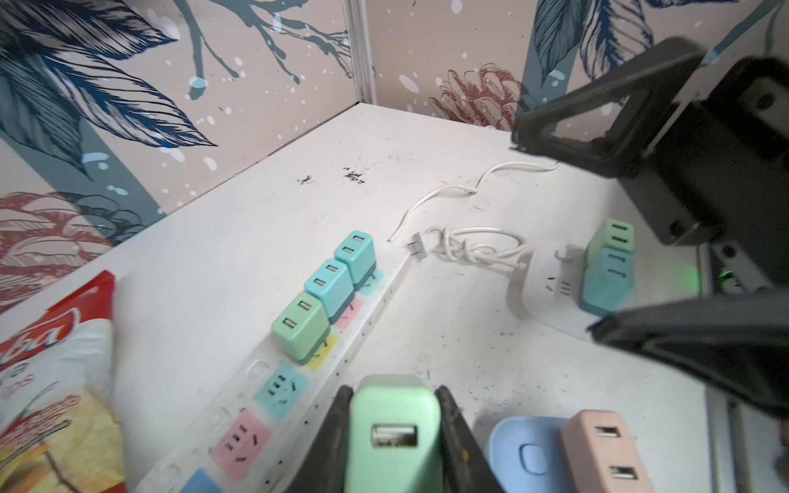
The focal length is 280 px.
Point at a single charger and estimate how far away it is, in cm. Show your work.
Location: (393, 430)
Edge pixels: (349, 433), (439, 433)
Apparent size = 439 - 349 = 90 px
Actual size ~ 2.5 cm
Depth = focal length * actual size / apparent size = 280 * 2.5 / 90 = 7.8 cm
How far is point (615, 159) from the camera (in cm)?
15.8
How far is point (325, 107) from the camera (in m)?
0.732
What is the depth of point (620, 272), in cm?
23.6
